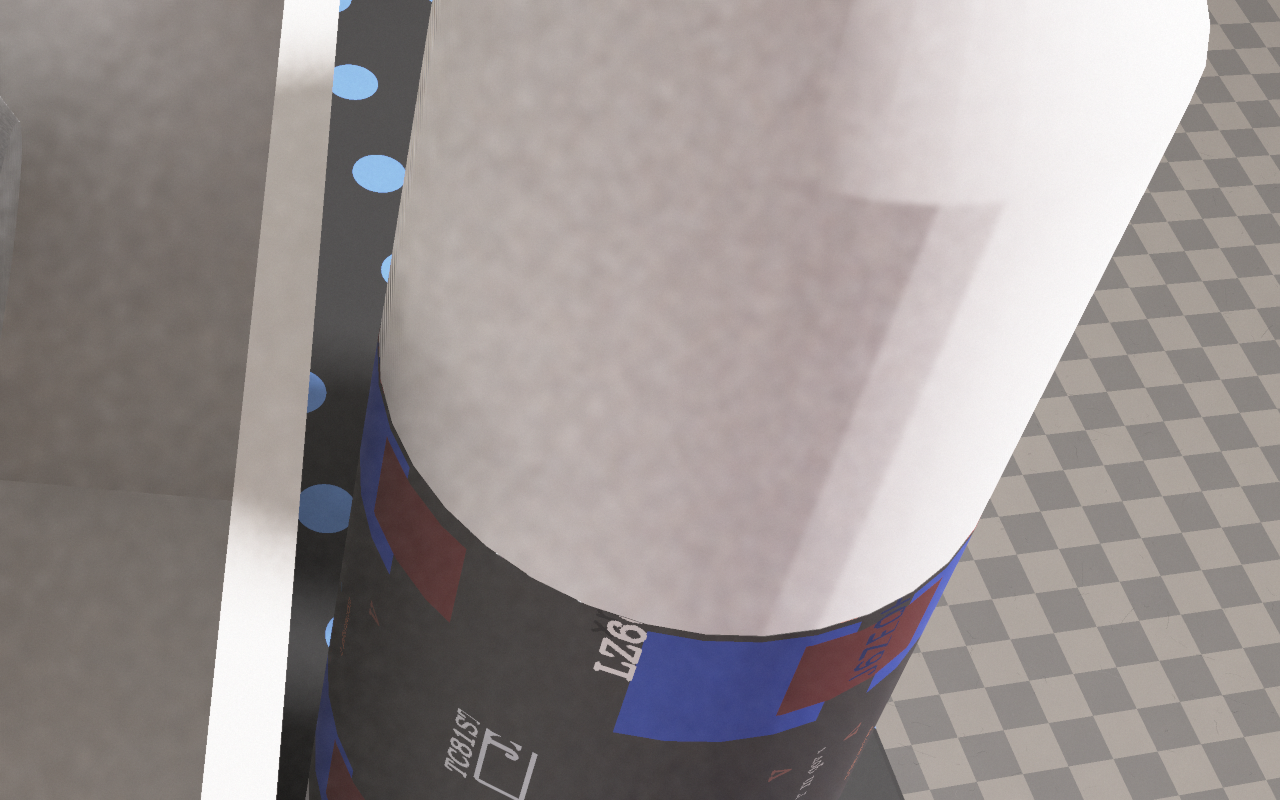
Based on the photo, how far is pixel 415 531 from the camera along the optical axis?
29.7 cm

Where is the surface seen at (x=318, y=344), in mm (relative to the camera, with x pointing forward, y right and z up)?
(507, -73, 13)

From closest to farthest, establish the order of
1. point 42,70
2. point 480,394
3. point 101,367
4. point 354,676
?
point 480,394 → point 354,676 → point 42,70 → point 101,367

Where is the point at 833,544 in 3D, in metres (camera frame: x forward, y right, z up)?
(0.271, 0.024, -0.018)

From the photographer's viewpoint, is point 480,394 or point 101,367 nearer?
point 480,394

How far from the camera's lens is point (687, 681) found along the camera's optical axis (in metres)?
0.290

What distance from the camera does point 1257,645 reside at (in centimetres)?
148.6

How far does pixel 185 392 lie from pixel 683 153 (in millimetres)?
239

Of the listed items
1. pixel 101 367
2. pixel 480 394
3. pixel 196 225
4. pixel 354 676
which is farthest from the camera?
pixel 101 367

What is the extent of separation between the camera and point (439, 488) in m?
0.286

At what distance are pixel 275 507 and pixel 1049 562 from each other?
1.278 m

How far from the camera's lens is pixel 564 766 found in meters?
0.308

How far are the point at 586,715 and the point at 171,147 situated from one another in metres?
0.149

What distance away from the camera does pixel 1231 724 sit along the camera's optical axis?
56.62 inches

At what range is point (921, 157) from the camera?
8.81 inches

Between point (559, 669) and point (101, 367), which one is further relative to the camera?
point (101, 367)

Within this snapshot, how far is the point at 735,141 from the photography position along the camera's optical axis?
22.3 cm

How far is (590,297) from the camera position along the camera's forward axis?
24.5 cm

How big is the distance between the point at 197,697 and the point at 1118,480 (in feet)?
3.930

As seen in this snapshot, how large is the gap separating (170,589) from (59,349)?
0.181ft

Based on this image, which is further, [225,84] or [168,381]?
[168,381]

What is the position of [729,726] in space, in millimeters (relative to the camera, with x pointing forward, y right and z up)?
(299, 12, -44)

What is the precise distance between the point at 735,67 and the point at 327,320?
0.992 ft
